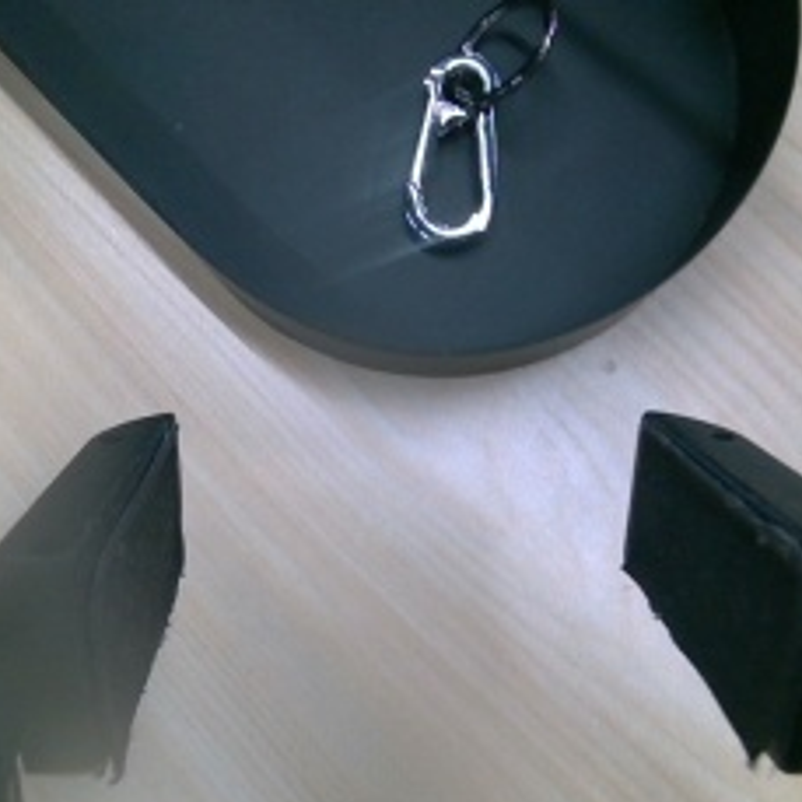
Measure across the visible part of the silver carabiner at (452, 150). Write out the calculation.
Actual span ~ 2.0 cm
Opposite edges: (419, 149), (496, 152)
Span in the image = sqrt((496 - 419)**2 + (152 - 149)**2) = 77 px
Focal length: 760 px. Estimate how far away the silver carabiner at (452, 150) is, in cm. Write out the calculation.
Depth = focal length * actual span / span in the image = 760 * 2.0 / 77 = 19.7 cm
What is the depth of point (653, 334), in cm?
18.8
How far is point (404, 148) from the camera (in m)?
0.199
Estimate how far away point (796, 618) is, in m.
0.069
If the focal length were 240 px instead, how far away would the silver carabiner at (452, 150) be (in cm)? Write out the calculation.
Depth = focal length * actual span / span in the image = 240 * 2.0 / 77 = 6.2 cm
